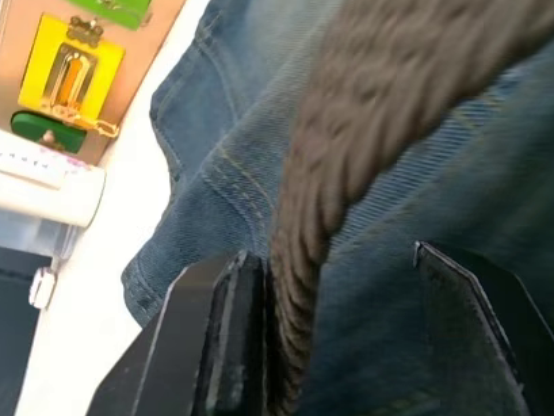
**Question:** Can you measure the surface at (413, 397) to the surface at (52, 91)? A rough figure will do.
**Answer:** 525 millimeters.

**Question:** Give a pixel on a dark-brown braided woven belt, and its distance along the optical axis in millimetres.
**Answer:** (419, 73), 60 millimeters

